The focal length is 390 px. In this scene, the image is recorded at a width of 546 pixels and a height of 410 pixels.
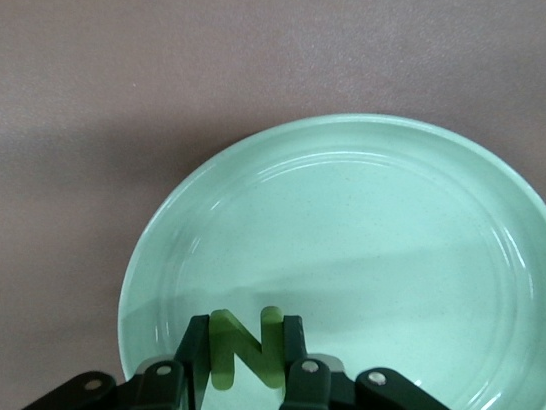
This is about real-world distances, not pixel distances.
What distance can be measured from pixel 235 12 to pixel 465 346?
190 millimetres

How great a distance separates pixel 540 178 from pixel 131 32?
0.193 m

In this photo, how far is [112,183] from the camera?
178 mm

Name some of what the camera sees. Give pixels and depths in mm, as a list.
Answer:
- pale green plate (379,244): 181 mm

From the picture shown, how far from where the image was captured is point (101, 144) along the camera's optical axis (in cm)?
17.4

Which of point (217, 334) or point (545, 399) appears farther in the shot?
point (545, 399)

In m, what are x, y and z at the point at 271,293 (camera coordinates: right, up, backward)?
(-0.001, -0.043, -0.188)

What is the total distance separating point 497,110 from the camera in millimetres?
168

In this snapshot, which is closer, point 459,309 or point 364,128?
point 364,128

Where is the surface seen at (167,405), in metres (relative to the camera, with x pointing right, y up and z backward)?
(-0.026, -0.049, -0.094)

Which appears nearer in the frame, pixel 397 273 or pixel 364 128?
pixel 364 128

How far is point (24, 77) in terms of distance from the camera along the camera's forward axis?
166 millimetres

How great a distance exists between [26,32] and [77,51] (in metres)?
0.023

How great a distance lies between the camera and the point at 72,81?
6.56 inches

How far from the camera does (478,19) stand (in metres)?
0.159

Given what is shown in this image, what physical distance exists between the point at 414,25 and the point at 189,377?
16.0 cm

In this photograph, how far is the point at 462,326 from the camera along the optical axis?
0.190 meters

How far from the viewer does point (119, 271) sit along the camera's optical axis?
7.45 inches
